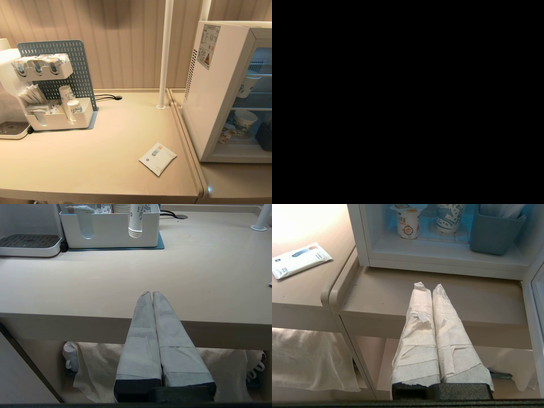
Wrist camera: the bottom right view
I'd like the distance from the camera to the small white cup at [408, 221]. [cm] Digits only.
37.8
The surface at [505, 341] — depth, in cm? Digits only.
37.8
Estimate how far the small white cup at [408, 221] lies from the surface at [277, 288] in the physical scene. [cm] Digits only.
29.9
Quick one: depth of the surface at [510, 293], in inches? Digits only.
14.8
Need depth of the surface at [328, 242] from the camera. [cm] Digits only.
50.4
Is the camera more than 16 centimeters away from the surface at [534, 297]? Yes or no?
Yes
